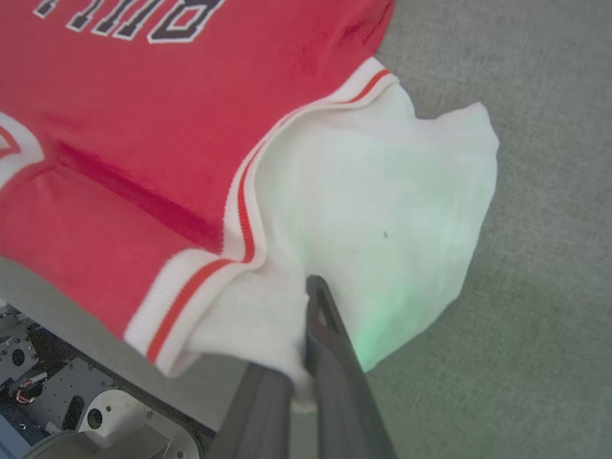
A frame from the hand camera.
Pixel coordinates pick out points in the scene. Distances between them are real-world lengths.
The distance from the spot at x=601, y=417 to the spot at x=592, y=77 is 15 cm.
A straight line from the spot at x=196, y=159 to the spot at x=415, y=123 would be 10 cm long.
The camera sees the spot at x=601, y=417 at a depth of 14 cm.
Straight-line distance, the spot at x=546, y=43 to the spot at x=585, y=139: 5 cm.
